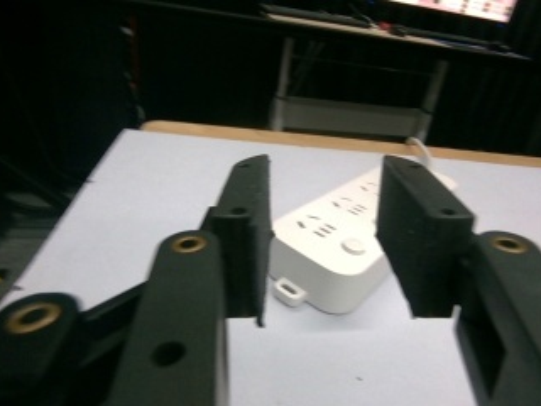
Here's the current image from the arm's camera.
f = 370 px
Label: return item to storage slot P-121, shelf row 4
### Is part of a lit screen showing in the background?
Yes, at the top right.

### Find the distance between the power strip seen at (338, 246) and the camera. (in millimetres)
227 millimeters.

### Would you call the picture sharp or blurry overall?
Blurry

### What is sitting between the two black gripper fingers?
A white power strip is between the gripper fingers.

### How far is the spot at pixel (364, 122) away from the spot at pixel (342, 97) in millimetres?
247 millimeters.

### Depth reading at the spot at pixel (465, 278) in millimetres?
74 millimeters.

### Please report the distance between the lens and the spot at pixel (49, 254). (in millimetres)
241 millimeters.

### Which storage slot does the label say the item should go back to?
Slot P-121

